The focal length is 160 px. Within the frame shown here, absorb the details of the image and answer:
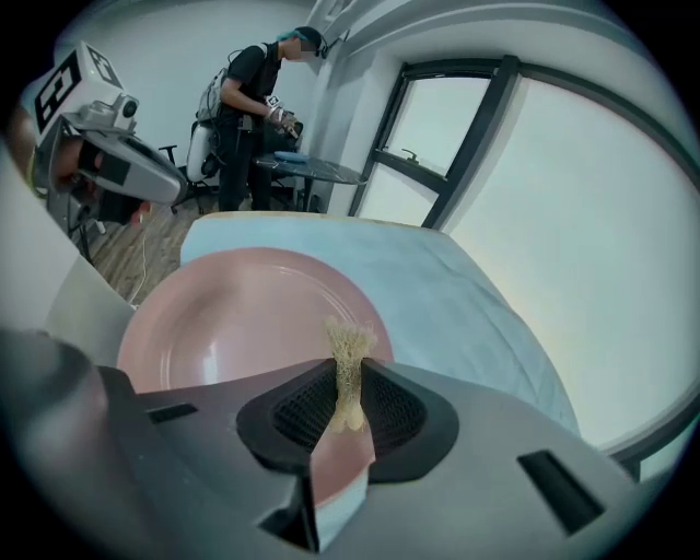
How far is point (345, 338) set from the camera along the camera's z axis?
4.54 inches

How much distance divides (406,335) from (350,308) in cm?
9.0

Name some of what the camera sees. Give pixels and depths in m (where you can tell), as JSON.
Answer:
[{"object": "person", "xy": [253, 104]}, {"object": "thin yellow sponge", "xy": [348, 347], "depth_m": 0.111}, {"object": "plate", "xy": [235, 317], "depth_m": 0.156}]

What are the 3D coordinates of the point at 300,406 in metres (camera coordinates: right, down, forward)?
(-0.023, 0.060, 0.063)

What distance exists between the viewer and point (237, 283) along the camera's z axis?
0.584ft

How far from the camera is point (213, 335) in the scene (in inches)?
5.32

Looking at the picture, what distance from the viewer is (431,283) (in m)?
0.318

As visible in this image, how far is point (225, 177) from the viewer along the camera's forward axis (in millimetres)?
854

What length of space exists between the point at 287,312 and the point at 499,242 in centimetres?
96.6

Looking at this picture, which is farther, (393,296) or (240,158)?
(240,158)

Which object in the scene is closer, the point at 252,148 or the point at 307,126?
the point at 252,148

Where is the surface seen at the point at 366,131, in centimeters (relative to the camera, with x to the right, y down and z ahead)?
(15.5, -125.0, 114.2)

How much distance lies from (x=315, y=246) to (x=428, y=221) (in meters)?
0.881

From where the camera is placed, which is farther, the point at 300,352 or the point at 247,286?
the point at 247,286

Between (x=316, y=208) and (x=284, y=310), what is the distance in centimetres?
183.3

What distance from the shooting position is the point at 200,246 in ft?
0.676

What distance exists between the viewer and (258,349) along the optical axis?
0.146 metres

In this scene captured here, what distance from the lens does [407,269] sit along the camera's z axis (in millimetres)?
325
